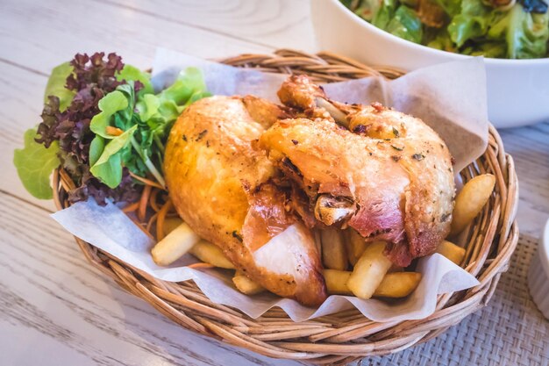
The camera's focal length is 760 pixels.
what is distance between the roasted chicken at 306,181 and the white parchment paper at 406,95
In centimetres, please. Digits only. 13.7
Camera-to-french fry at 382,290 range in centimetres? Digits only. 40.8
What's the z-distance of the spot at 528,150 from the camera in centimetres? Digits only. 52.6
